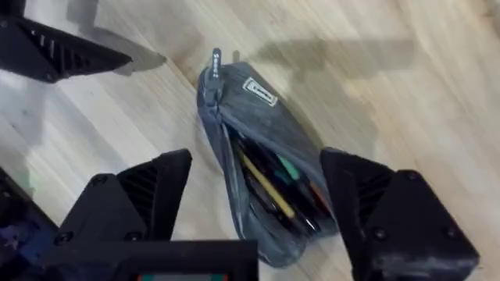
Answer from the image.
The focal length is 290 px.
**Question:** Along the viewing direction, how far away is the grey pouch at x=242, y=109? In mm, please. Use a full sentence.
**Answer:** The grey pouch at x=242, y=109 is at a depth of 258 millimeters.

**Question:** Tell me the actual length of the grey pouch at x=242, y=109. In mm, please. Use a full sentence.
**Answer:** At its longest, the grey pouch at x=242, y=109 measures roughly 228 millimeters.

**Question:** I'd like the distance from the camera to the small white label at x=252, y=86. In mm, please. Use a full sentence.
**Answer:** Seen from the camera, the small white label at x=252, y=86 lies at a depth of 291 millimeters.

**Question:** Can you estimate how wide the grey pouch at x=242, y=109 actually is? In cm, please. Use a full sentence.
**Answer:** Width-wise, the grey pouch at x=242, y=109 comes in at 8.8 centimeters.

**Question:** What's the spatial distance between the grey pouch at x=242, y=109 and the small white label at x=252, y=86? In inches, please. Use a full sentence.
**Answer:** The 3D distance between the grey pouch at x=242, y=109 and the small white label at x=252, y=86 comes to 1.7 inches.

